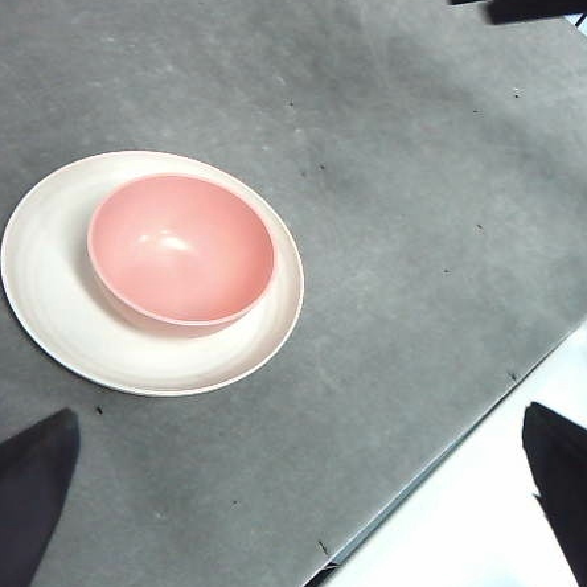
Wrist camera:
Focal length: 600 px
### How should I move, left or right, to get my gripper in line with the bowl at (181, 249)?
left

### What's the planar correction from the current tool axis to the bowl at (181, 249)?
3.6 inches left and 2.5 inches down

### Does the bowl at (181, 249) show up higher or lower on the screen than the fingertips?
higher

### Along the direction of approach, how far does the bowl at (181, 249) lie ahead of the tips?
around 12.6 inches

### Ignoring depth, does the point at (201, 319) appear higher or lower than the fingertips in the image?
higher

